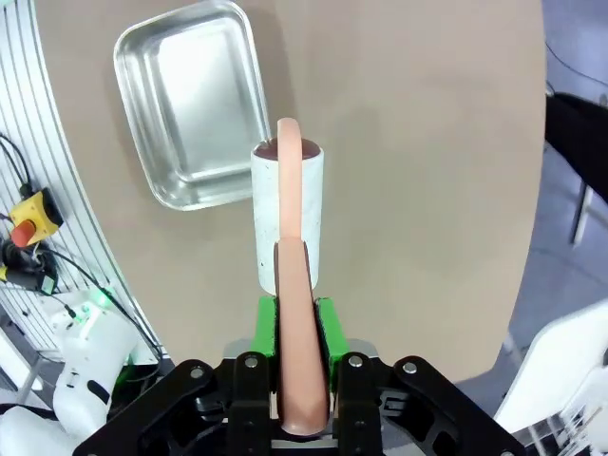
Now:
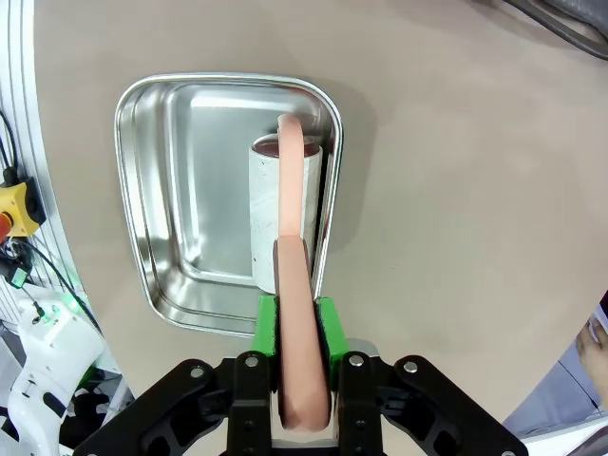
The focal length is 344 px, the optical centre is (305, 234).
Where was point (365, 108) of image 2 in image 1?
[271, 19]
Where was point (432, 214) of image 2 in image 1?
[346, 76]
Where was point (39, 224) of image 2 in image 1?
[58, 226]
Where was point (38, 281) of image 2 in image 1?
[65, 289]
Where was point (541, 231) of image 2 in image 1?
[443, 70]
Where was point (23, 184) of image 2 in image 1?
[39, 193]
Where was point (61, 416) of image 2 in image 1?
[106, 403]
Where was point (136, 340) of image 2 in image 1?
[156, 275]
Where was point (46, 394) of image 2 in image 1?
[89, 382]
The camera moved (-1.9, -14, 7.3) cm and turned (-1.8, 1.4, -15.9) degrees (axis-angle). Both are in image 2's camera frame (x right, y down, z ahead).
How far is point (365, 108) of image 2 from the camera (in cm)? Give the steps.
Same point in image 1: (271, 19)
Lens distortion: too large to triangulate
Estimated depth ≈ 21.3 cm
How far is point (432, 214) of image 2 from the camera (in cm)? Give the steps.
Same point in image 1: (346, 76)
Lens distortion: too large to triangulate
Estimated depth ≈ 25.1 cm
